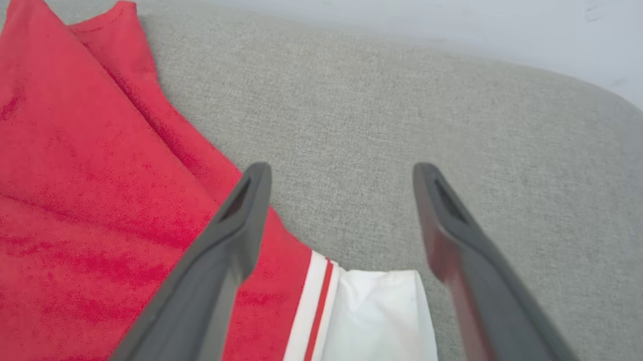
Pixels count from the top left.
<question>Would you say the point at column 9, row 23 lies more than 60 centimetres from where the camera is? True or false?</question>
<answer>false</answer>
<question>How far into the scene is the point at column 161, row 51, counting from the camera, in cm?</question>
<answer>30.0 centimetres</answer>
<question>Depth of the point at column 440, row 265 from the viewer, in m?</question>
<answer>0.086 metres</answer>
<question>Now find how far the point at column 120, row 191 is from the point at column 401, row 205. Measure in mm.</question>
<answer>174 millimetres</answer>
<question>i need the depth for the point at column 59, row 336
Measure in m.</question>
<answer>0.181 metres</answer>
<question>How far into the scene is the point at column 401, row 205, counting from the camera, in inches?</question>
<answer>9.4 inches</answer>
